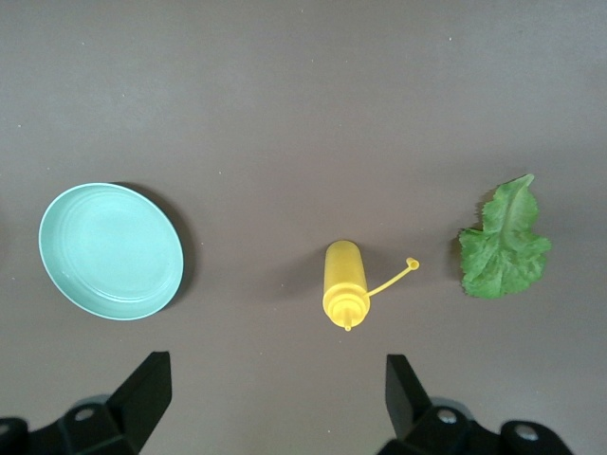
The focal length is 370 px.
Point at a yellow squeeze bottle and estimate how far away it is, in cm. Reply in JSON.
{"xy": [346, 300], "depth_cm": 35.5}
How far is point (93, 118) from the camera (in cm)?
46.4
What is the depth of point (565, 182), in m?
0.457
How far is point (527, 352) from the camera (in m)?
0.531
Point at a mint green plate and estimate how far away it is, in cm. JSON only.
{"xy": [110, 248], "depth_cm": 51.0}
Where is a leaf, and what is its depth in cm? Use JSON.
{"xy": [503, 255], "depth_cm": 48.0}
